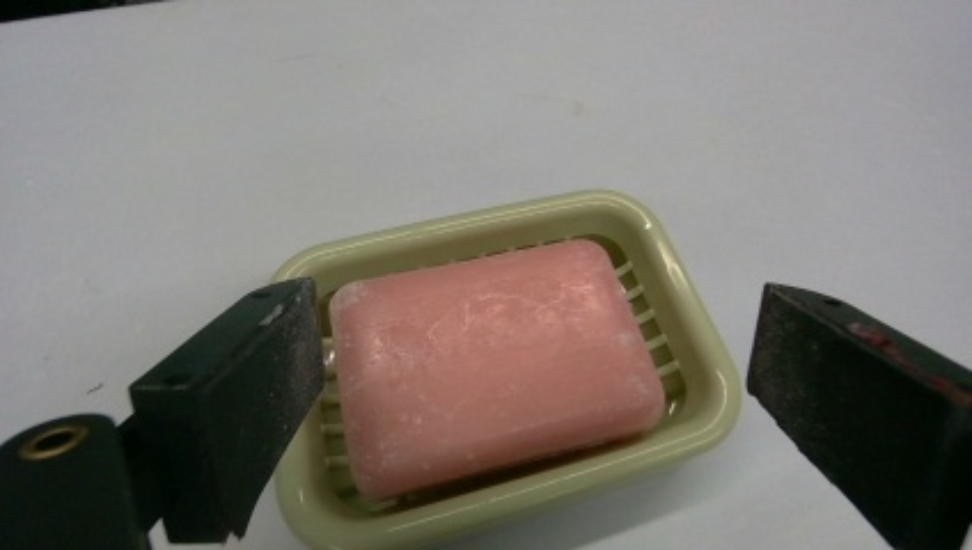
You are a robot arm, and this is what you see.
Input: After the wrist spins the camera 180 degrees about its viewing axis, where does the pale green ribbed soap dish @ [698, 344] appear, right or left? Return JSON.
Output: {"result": "left"}
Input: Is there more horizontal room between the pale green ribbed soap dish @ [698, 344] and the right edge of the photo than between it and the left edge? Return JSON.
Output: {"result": "no"}
